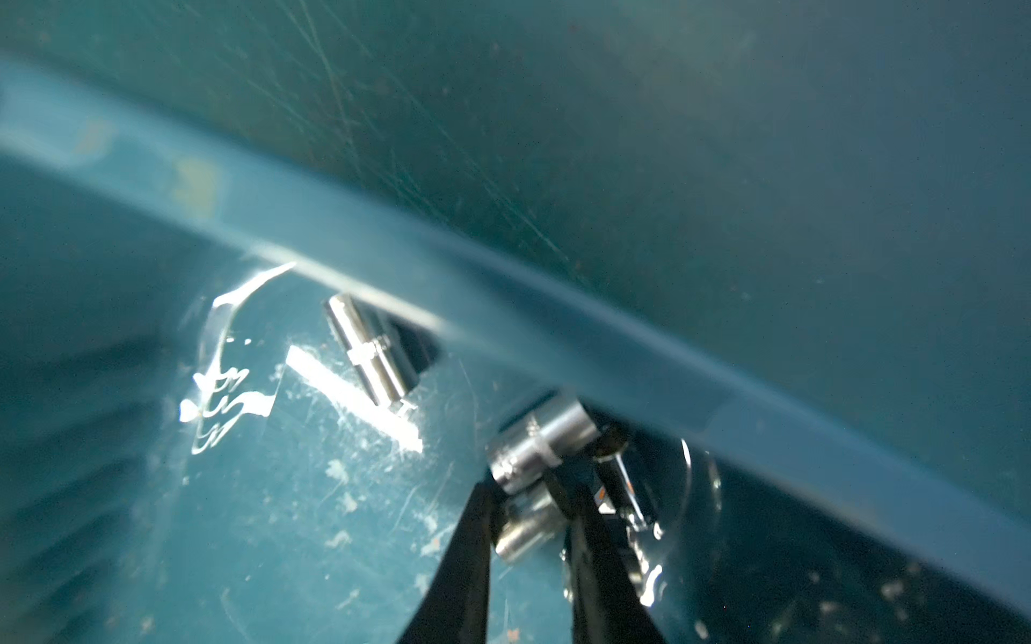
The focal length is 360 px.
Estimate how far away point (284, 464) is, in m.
0.095
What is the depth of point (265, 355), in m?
0.090
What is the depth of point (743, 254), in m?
0.087
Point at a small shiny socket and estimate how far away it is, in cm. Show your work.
Pixel: (556, 430)
Opposite edges: (491, 475), (584, 410)
Size in the image = √((584 − 491)² + (475 − 410)²) = 113 px
Real size ≈ 2.7 cm
Depth = focal length × real size / size in the image = 360 × 2.7 / 113 = 8.6 cm
